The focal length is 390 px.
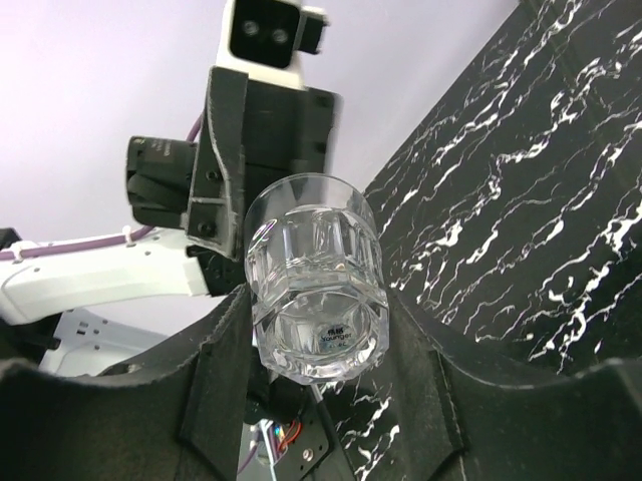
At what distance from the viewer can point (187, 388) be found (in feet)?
0.11

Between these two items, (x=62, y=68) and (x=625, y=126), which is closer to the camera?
(x=625, y=126)

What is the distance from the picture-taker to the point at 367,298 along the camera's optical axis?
13.1cm

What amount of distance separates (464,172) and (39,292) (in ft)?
1.72

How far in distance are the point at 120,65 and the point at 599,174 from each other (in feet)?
2.10

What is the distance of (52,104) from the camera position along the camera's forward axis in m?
0.57

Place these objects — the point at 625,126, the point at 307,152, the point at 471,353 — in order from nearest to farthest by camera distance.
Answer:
the point at 471,353, the point at 307,152, the point at 625,126

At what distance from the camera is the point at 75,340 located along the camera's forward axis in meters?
0.43

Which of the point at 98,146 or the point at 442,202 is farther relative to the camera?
the point at 98,146

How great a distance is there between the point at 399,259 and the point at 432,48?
0.41m

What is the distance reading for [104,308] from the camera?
0.73 m

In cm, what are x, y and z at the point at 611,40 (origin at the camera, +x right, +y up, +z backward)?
(35.9, 25.6, -48.7)

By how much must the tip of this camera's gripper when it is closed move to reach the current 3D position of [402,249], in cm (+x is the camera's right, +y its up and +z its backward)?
(11.7, 1.3, -43.3)

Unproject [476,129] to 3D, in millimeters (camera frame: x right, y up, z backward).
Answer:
(227, 172, -585)

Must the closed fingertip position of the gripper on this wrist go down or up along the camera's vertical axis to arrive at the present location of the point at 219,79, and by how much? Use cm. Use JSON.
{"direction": "up", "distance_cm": 11.1}

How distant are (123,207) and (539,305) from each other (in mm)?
637

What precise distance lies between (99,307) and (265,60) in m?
0.65

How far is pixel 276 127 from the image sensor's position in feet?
0.74

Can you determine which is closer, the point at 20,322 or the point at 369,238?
the point at 369,238

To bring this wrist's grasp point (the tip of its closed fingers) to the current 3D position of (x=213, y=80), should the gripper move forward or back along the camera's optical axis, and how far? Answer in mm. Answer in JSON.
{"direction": "forward", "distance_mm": 66}

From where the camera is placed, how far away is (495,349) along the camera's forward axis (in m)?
0.41

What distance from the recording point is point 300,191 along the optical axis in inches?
6.58

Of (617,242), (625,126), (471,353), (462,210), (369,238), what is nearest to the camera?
(471,353)

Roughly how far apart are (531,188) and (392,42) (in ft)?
1.23

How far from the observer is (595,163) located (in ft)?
1.40

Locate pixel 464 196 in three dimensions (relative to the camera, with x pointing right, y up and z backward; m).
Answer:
(0.193, 0.066, -0.542)

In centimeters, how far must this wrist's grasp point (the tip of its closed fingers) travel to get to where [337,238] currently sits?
2.3
